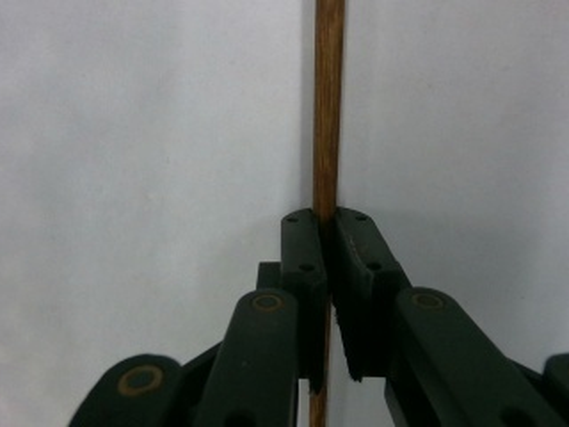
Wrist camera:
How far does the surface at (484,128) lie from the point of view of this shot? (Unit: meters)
0.099
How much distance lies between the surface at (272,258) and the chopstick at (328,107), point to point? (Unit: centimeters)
4.4
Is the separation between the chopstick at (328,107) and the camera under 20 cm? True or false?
true
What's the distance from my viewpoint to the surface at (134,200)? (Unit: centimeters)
10.7
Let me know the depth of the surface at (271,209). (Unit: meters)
0.106
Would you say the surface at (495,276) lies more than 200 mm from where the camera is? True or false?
false
